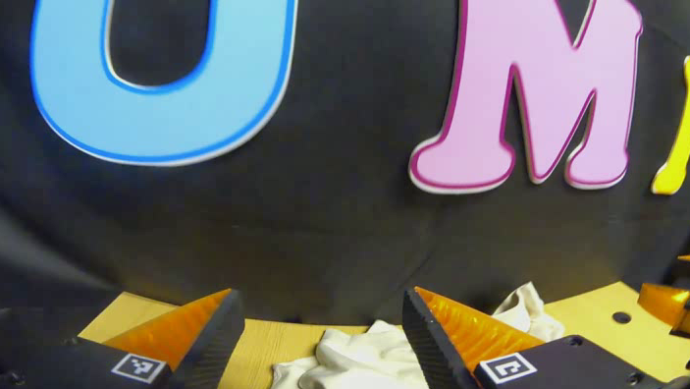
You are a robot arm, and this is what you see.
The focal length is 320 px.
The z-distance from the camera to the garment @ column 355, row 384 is 35.6 cm.
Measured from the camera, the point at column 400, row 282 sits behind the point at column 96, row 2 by 20.8 cm.
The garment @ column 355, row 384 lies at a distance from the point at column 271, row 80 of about 42.8 cm.
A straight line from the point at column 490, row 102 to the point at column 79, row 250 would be 58.9 cm long.
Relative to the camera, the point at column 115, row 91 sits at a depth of 22.8 cm.
